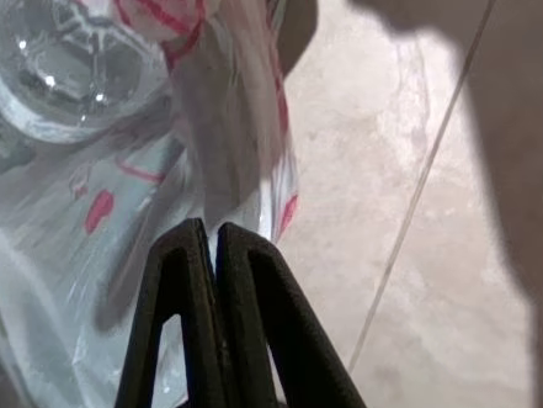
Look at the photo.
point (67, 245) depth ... 243 mm.
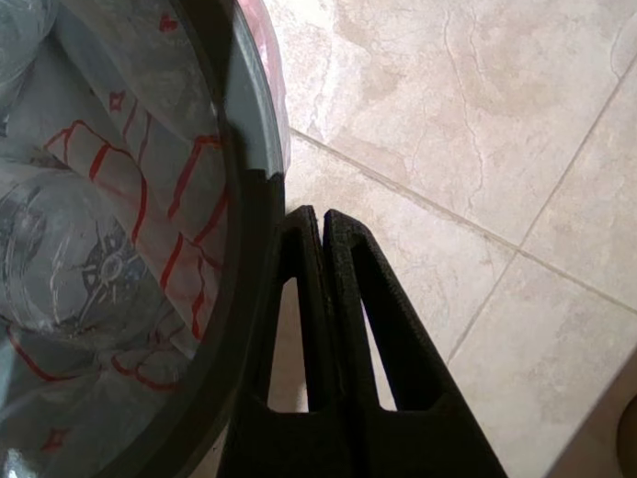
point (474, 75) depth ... 460 mm.
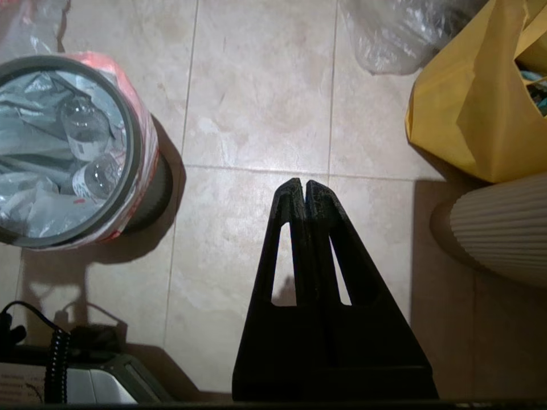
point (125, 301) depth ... 731 mm.
